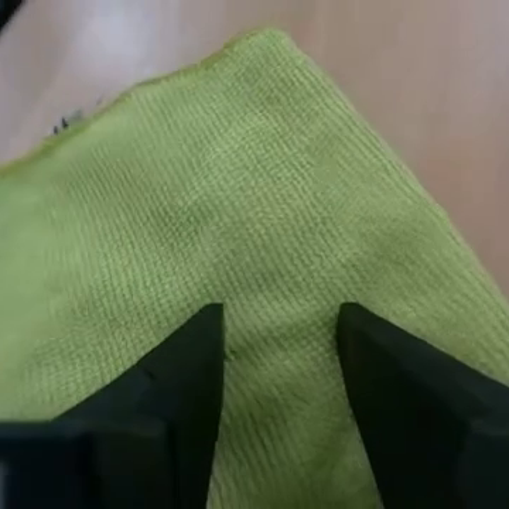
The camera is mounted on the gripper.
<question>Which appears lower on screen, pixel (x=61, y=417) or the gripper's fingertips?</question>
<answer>Pixel (x=61, y=417) is lower in the image.</answer>
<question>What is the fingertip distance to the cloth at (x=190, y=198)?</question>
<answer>About 0.059 metres from the cloth at (x=190, y=198).</answer>
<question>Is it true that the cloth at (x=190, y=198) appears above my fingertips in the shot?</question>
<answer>Yes.</answer>
